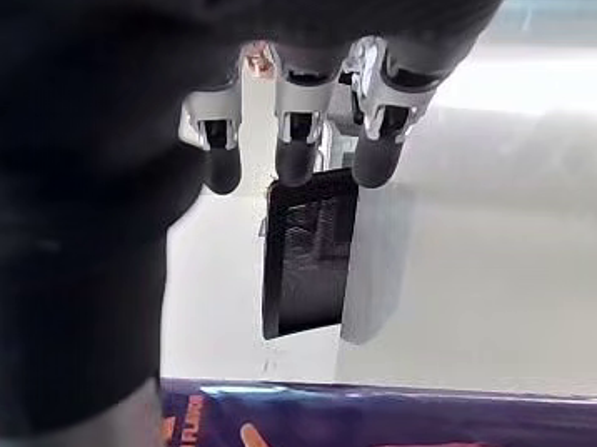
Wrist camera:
Question: Estimate the camera's range to the surface at [94, 322]. Answer in meters.
Answer: 0.056 meters

Question: Estimate the camera's range to the surface at [132, 357]. Answer in meters.
Answer: 0.062 meters

Question: Estimate the camera's range to the surface at [175, 155]. Answer in meters.
Answer: 0.059 meters

Question: Estimate the camera's range to the surface at [154, 251]. Answer in meters.
Answer: 0.059 meters

Question: Estimate the camera's range to the surface at [127, 10]. Answer in meters.
Answer: 0.048 meters

Question: Estimate the camera's range to the surface at [40, 142]. Answer in meters.
Answer: 0.046 meters

Question: Give me the range from the camera to the surface at [189, 172]. Answer in meters.
Answer: 0.061 meters

